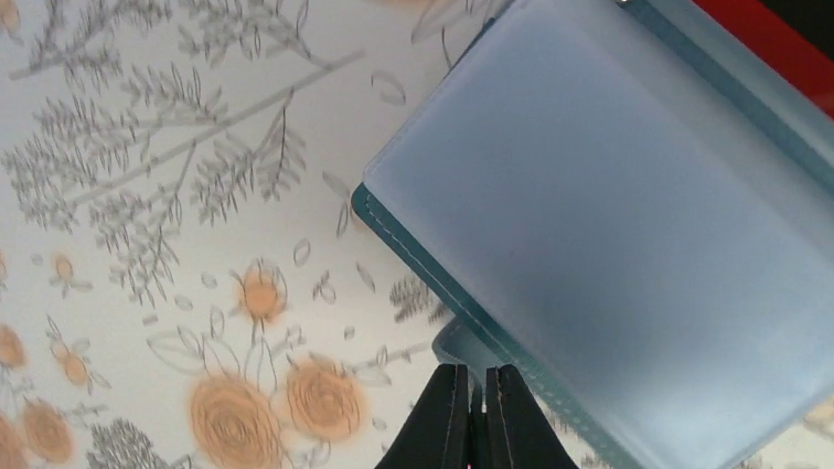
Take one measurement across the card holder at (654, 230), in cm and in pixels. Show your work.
Actual size ≈ 9.7 cm
Edge pixels: (447, 77), (824, 398)
Apparent size = √((824 − 447)² + (398 − 77)²) = 495 px
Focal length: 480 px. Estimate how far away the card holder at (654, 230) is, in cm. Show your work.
Depth = focal length × actual size / apparent size = 480 × 9.7 / 495 = 9.4 cm
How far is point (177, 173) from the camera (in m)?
0.15
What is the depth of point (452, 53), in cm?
11.5
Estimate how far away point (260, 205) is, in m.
0.14
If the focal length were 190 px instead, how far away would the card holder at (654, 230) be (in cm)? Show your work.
Depth = focal length × actual size / apparent size = 190 × 9.7 / 495 = 3.7 cm
